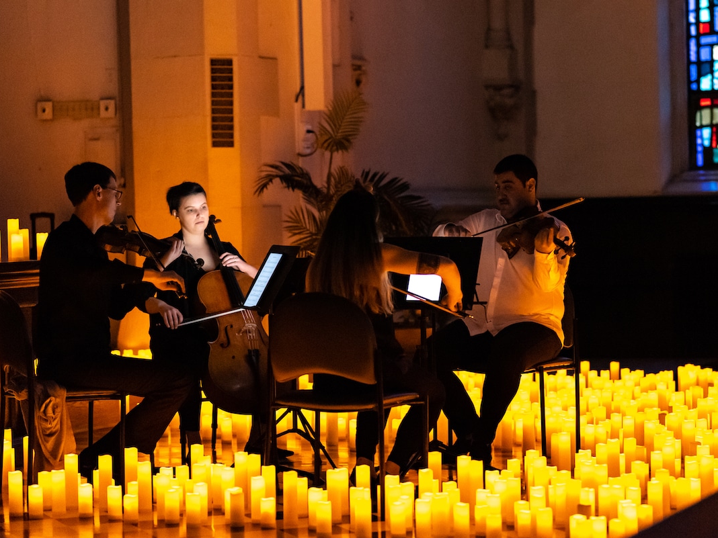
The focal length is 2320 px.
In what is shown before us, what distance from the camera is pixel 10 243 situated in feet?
37.6

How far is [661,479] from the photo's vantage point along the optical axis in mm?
8617

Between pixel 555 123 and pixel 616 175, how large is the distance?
2.83 feet

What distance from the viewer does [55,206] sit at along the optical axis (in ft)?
49.2

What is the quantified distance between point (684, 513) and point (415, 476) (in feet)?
10.2

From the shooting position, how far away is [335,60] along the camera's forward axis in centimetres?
1702

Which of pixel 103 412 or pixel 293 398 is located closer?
pixel 293 398

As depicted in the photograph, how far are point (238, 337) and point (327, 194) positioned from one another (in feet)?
18.7

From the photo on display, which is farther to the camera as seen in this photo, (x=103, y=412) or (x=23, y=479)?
(x=103, y=412)

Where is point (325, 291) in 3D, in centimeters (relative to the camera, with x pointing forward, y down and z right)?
(857, 8, -13)

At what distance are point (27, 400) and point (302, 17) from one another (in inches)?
287

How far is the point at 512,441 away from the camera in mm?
10992

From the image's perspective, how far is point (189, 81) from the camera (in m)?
15.4

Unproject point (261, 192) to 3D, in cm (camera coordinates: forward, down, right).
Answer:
(1545, -51, -65)

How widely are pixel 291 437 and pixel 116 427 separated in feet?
6.84

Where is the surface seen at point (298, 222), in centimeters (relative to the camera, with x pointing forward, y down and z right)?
(1554, -31, -41)

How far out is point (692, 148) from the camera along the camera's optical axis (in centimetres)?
1939

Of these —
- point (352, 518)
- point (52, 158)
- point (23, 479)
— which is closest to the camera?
point (352, 518)

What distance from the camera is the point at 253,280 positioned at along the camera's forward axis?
9.84 metres

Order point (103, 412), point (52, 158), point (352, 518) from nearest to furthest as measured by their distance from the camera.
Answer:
point (352, 518) < point (103, 412) < point (52, 158)

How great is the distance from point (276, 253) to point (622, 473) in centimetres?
166

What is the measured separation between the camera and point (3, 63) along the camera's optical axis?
14875mm
